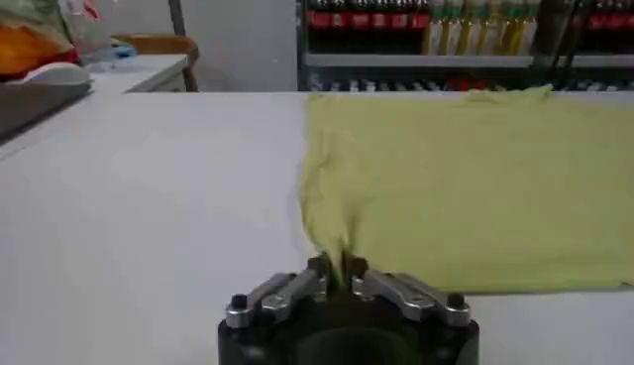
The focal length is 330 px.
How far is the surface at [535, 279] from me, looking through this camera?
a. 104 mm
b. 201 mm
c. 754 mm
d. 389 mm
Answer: b. 201 mm
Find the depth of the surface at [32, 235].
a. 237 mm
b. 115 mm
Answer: a. 237 mm
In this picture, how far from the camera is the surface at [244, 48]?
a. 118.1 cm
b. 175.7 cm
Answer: b. 175.7 cm
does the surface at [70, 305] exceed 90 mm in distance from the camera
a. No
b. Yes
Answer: b. Yes
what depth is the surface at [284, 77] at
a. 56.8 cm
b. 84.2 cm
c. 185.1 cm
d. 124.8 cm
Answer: c. 185.1 cm
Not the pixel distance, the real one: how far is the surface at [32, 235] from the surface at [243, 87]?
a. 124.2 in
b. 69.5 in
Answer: b. 69.5 in
